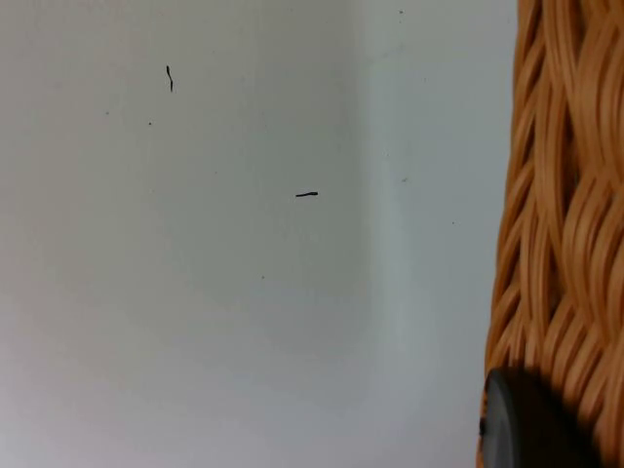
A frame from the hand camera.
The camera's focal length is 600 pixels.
depth from camera for the point at (289, 68) Looking through the camera, the point at (289, 68) is about 35.4 cm away.
i need the depth for the point at (105, 26) The estimated depth of the point at (105, 26) from the camera is 31.7 cm.
the camera and the point at (363, 47) more than 15 cm apart? Answer yes or no. yes
Which sits further from the lens, the point at (45, 288) or the point at (298, 249)? In terms of distance to the camera, between the point at (298, 249) and the point at (45, 288) the larger belongs to the point at (298, 249).
Can you measure the point at (298, 249) to the point at (363, 47)? A string stretched from the point at (298, 249) to the point at (363, 47) would measure 13.0 cm.
how far between the point at (45, 288) and the point at (218, 262) The straight-line distance between the point at (45, 288) and the point at (218, 262) is 9.2 cm.
Quick one: depth of the point at (218, 262)? Looking through the camera, the point at (218, 262) is about 35.0 cm away.
